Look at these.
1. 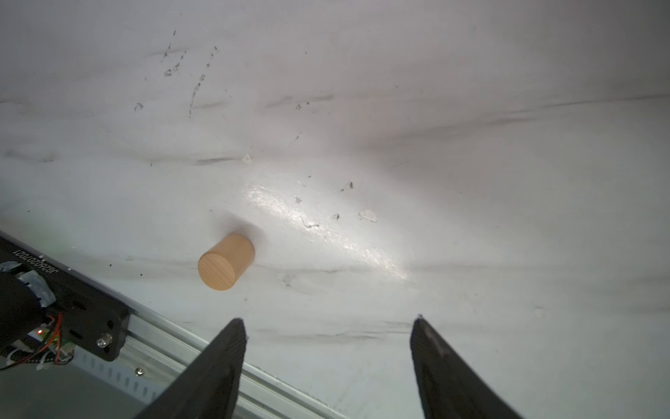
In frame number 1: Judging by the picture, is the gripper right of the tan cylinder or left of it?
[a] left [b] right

b

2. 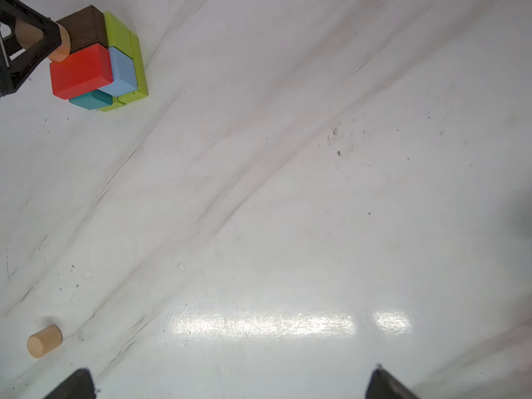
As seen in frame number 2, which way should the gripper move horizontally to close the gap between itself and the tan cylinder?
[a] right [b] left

b

